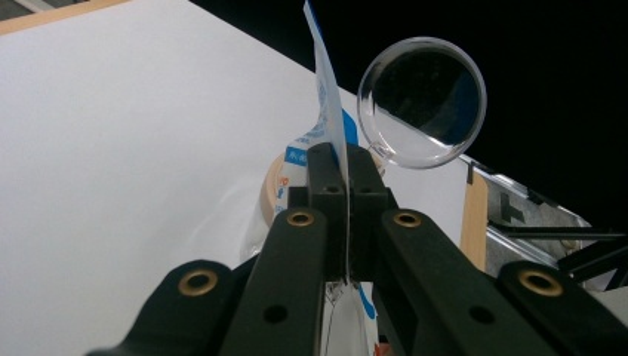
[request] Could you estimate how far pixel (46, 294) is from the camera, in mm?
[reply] Its depth is about 199mm.
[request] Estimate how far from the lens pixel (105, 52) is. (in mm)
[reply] Looks like 347mm.
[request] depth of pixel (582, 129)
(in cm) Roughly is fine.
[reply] Pixel (582, 129) sits about 105cm away.
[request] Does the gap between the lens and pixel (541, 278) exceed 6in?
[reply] Nope.
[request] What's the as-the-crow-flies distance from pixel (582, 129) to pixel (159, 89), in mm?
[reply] 1268mm
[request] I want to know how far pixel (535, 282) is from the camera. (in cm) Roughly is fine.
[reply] Somewhere near 6cm.
